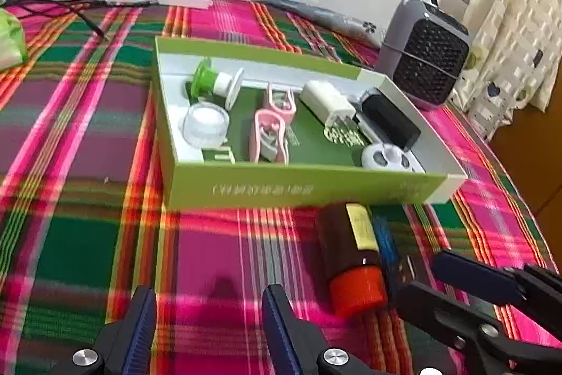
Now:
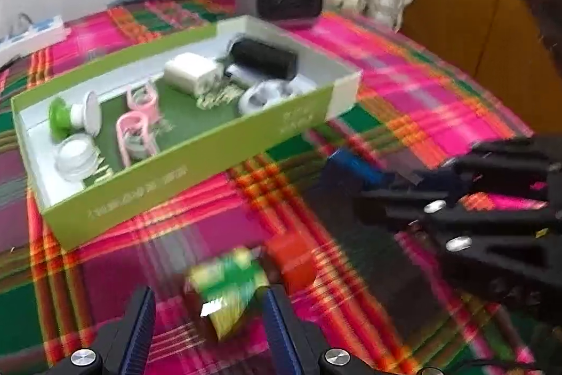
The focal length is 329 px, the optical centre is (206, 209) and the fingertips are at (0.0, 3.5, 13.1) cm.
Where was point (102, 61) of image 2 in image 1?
[247, 48]
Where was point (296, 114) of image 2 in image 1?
[409, 187]
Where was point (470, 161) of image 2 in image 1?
[526, 277]
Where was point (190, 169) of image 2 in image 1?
[313, 191]
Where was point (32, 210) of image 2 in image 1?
[141, 153]
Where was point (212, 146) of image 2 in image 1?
[335, 180]
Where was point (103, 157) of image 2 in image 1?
[228, 138]
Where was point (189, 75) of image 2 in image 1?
[326, 103]
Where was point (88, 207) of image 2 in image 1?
[216, 180]
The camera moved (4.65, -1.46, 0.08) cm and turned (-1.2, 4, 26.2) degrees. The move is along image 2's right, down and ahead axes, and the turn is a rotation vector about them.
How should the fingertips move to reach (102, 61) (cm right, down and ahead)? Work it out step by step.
Match in image 1: (247, 48)
Lens distortion: too large to triangulate
Estimated depth: about 24.8 cm
Right of the camera: about -8.7 cm
Down from the camera: about -12.5 cm
From the fingertips = (right, down, depth) - fingertips = (-8.7, -12.5, 24.8) - (0.0, 3.5, 13.1) = (-8.7, -16.0, 11.7) cm
Between the fingers? no
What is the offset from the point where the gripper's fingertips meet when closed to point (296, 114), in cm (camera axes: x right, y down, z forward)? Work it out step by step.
Match in image 1: (409, 187)
Lens distortion: too large to triangulate
Estimated depth: about 20.4 cm
Right of the camera: about 5.9 cm
Down from the camera: about -6.2 cm
From the fingertips = (right, down, depth) - fingertips = (5.9, -6.2, 20.4) - (0.0, 3.5, 13.1) = (5.9, -9.7, 7.3) cm
Between the fingers? no
